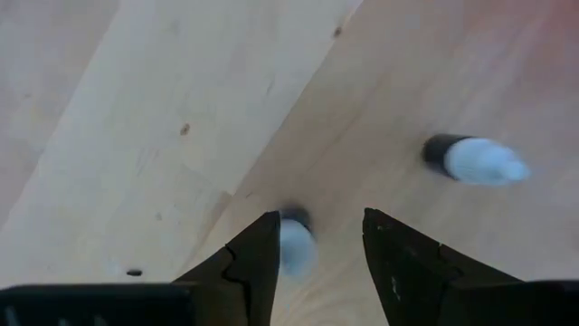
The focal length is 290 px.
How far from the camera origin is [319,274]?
0.154m

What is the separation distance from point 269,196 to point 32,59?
0.134m

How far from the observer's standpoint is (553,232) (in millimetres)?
142

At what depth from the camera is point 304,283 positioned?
0.509ft

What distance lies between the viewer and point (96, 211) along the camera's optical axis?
0.155 metres

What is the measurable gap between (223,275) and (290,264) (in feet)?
0.266

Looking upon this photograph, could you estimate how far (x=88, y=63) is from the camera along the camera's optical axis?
5.57 inches

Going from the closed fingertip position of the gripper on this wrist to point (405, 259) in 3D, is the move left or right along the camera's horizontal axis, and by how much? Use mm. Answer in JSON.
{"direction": "right", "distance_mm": 18}

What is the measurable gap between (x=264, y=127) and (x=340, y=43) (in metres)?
0.052

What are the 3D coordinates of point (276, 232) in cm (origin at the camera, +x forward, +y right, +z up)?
(9.0, -0.5, -2.0)

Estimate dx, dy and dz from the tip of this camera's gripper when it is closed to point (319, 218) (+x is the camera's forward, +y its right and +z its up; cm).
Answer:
(3.8, 0.4, -0.8)

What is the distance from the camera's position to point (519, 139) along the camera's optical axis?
0.445ft

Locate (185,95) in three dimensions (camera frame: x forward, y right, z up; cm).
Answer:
(14.1, -5.1, 3.4)

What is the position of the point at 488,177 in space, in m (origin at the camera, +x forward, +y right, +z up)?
(0.109, 0.074, -0.005)

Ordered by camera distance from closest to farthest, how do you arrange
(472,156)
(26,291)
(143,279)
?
(26,291), (472,156), (143,279)

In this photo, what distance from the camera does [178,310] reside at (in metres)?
0.036

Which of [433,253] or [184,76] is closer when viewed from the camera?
[433,253]

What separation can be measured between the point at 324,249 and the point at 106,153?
122 millimetres

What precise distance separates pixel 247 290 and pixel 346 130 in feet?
0.316

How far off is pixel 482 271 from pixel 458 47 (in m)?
0.108

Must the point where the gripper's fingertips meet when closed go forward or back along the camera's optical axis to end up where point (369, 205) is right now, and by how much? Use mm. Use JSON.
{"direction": "forward", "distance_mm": 36}

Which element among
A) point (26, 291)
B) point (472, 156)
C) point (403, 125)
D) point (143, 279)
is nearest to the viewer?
point (26, 291)

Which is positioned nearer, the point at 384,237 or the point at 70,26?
the point at 384,237

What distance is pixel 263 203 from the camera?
0.148 meters

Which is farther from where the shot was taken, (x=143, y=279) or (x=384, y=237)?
(x=143, y=279)

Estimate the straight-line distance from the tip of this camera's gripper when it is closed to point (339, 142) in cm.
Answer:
4.5

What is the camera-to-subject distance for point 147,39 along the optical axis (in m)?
0.138
